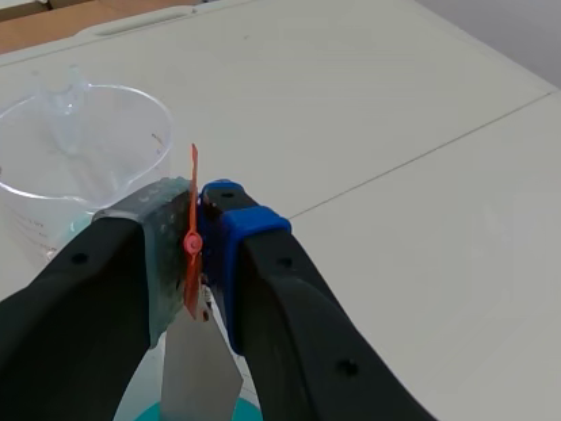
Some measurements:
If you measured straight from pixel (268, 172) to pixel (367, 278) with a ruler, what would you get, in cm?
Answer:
approx. 10.4 cm
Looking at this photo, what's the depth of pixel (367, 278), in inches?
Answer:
approx. 12.9 in
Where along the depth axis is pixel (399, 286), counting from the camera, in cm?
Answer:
approx. 32.6 cm
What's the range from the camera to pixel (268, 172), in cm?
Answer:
approx. 37.8 cm
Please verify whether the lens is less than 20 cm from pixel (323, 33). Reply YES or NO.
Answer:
NO
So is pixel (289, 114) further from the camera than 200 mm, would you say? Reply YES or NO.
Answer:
YES
